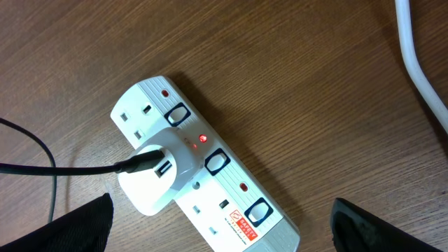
Quick sanity check: is the red light at pixel (203, 137) closer than 7 cm to the end effector tips? Return JSON. Answer: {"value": false}
left or right to line up w/ the white plug at pixel (151, 186)? Return JSON. Answer: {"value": "left"}
Robot, how far forward along the approach axis is the white plug at pixel (151, 186) from your fingertips, in cm? Return JSON. Answer: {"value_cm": 6.3}
